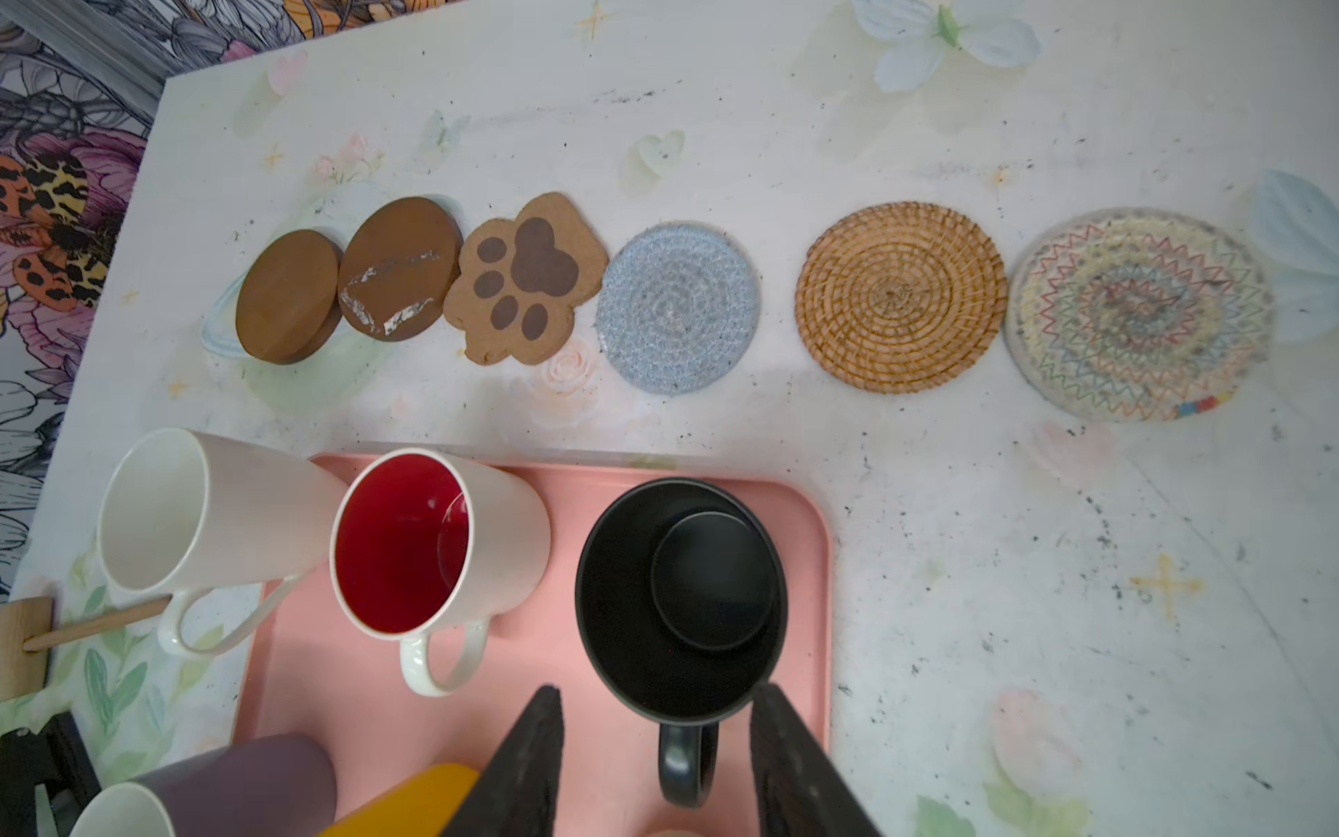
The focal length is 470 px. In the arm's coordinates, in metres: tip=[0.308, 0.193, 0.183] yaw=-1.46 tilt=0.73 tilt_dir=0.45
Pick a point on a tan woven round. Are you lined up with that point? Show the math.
Tan woven round: pixel (900, 295)
Spot straight below the gripper: (740, 609)
Error right in the image ≈ 0.095 m
Error up in the image ≈ 0.158 m
Image right, in the arm's axes = (cos(yaw), sin(yaw)) = (cos(-1.46), sin(-1.46)) = (0.111, -0.994)
Image up, in the arm's axes = (-sin(yaw), cos(yaw)) = (0.994, 0.111)
Move = error right * image right + error up * image up = 0.095 * (0.111, -0.994) + 0.158 * (0.994, 0.111) = (0.168, -0.077) m
Target = tip + move = (0.308, 0.193) + (0.168, -0.077) = (0.476, 0.116) m
Distance to move = sqrt(0.168^2 + (-0.077)^2) = 0.185 m
Lined up (within 0.02 m)? 0.185 >= 0.02, so no
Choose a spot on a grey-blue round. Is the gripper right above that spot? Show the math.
Grey-blue round: pixel (678, 308)
Spot straight below the gripper: (740, 609)
Error right in the image ≈ -0.032 m
Error up in the image ≈ 0.168 m
Image right, in the arm's axes = (cos(yaw), sin(yaw)) = (cos(-1.46), sin(-1.46)) = (0.111, -0.994)
Image up, in the arm's axes = (-sin(yaw), cos(yaw)) = (0.994, 0.111)
Move = error right * image right + error up * image up = -0.032 * (0.111, -0.994) + 0.168 * (0.994, 0.111) = (0.163, 0.050) m
Target = tip + move = (0.308, 0.193) + (0.163, 0.050) = (0.471, 0.243) m
Distance to move = sqrt(0.163^2 + 0.050^2) = 0.170 m
Lined up (within 0.02 m)? 0.170 >= 0.02, so no
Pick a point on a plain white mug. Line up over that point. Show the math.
Plain white mug: pixel (209, 507)
Spot straight below the gripper: (740, 609)
Error right in the image ≈ -0.249 m
Error up in the image ≈ 0.051 m
Image right, in the arm's axes = (cos(yaw), sin(yaw)) = (cos(-1.46), sin(-1.46)) = (0.111, -0.994)
Image up, in the arm's axes = (-sin(yaw), cos(yaw)) = (0.994, 0.111)
Move = error right * image right + error up * image up = -0.249 * (0.111, -0.994) + 0.051 * (0.994, 0.111) = (0.023, 0.253) m
Target = tip + move = (0.308, 0.193) + (0.023, 0.253) = (0.331, 0.446) m
Distance to move = sqrt(0.023^2 + 0.253^2) = 0.254 m
Lined up to begin with (within 0.02 m)? 0.254 >= 0.02, so no
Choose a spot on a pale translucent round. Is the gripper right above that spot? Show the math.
Pale translucent round: pixel (1137, 312)
Spot straight below the gripper: (740, 609)
Error right in the image ≈ 0.199 m
Error up in the image ≈ 0.135 m
Image right, in the arm's axes = (cos(yaw), sin(yaw)) = (cos(-1.46), sin(-1.46)) = (0.111, -0.994)
Image up, in the arm's axes = (-sin(yaw), cos(yaw)) = (0.994, 0.111)
Move = error right * image right + error up * image up = 0.199 * (0.111, -0.994) + 0.135 * (0.994, 0.111) = (0.156, -0.183) m
Target = tip + move = (0.308, 0.193) + (0.156, -0.183) = (0.464, 0.010) m
Distance to move = sqrt(0.156^2 + (-0.183)^2) = 0.240 m
Lined up (within 0.02 m)? 0.240 >= 0.02, so no
